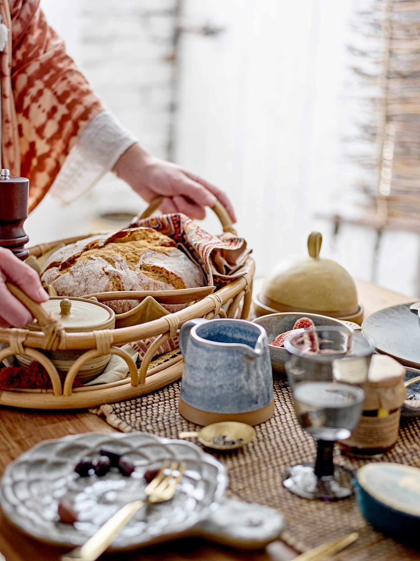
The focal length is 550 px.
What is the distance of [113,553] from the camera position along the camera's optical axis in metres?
0.55

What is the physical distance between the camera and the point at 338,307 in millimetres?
1160

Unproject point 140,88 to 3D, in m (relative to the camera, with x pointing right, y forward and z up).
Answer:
(-0.44, 3.48, 1.21)

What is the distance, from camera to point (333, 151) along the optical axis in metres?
3.02

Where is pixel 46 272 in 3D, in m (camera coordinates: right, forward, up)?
(-0.33, 1.12, 0.02)

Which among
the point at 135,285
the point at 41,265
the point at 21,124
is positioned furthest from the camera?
the point at 21,124

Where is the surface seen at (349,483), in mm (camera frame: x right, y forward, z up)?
(168, 667, -245)

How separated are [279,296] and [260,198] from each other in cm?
222

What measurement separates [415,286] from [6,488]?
252cm

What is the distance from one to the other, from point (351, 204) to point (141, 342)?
2.25 meters

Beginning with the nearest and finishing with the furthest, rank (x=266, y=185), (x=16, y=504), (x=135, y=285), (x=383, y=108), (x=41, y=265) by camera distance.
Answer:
1. (x=16, y=504)
2. (x=135, y=285)
3. (x=41, y=265)
4. (x=383, y=108)
5. (x=266, y=185)

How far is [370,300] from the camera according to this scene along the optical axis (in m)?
1.42

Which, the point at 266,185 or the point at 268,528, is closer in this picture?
the point at 268,528

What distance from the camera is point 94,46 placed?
3240mm

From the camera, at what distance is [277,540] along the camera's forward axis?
1.92ft

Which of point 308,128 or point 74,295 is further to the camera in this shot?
point 308,128

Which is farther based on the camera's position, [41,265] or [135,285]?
[41,265]

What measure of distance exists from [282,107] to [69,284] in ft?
7.83

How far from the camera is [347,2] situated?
2762 millimetres

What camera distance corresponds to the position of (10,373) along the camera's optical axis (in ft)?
2.75

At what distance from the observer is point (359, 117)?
2.84 m

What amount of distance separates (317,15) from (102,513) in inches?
114

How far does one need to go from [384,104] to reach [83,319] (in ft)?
7.31
